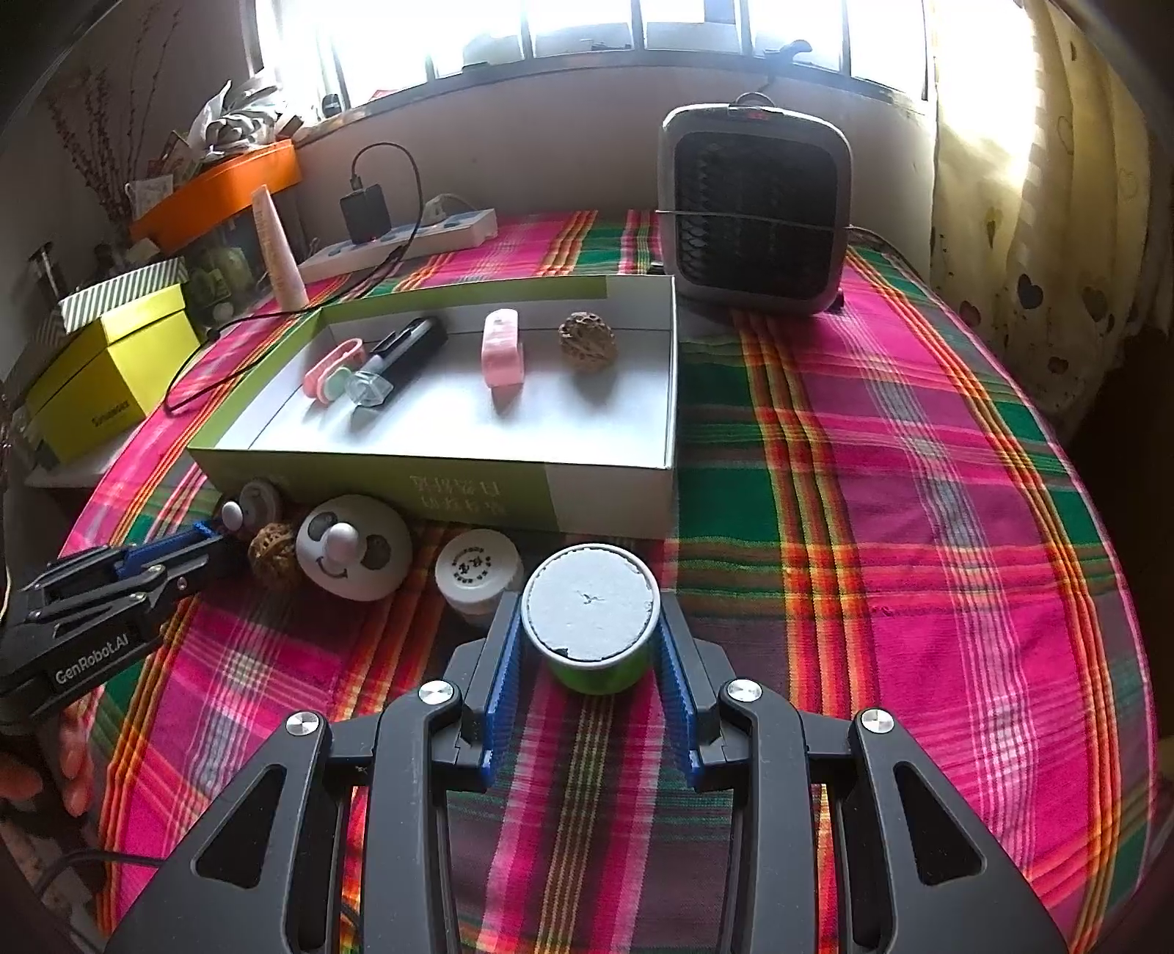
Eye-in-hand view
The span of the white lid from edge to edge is three centimetres.
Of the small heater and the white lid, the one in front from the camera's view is the white lid.
